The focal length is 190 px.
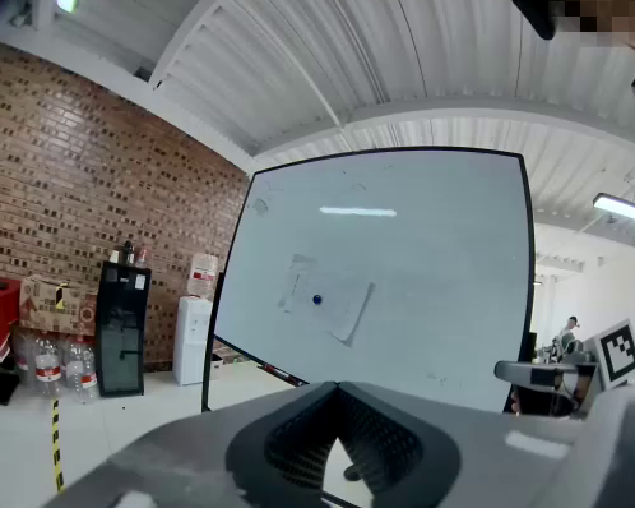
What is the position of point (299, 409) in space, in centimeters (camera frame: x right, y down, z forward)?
(-0.9, 6.5, 6.6)

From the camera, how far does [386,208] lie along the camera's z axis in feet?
1.91

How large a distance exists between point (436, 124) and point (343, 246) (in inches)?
65.10

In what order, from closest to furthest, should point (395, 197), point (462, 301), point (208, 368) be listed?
point (462, 301)
point (395, 197)
point (208, 368)

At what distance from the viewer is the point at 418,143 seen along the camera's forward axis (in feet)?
5.37

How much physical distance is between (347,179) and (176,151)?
1.82 m

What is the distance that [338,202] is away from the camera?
2.218ft

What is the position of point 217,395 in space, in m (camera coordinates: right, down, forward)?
(-1.057, 1.406, 1.538)

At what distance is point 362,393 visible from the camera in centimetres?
7.8

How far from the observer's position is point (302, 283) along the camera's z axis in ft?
2.18

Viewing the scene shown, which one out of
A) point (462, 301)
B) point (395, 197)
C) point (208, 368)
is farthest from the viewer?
point (208, 368)

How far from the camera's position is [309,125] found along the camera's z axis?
1.81 meters

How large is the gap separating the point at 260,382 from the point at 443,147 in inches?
103.32

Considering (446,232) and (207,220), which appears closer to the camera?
(446,232)

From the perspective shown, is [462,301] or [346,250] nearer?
[462,301]

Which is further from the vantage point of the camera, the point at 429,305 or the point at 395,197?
the point at 395,197

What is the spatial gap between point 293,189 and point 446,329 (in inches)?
29.25

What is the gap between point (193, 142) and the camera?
164.2 centimetres

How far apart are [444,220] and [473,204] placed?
0.10 m

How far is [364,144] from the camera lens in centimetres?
185.8

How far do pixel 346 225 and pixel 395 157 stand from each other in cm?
29.4

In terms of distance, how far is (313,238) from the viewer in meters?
0.69

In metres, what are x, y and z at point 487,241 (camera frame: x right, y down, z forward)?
(0.449, -0.047, 0.410)
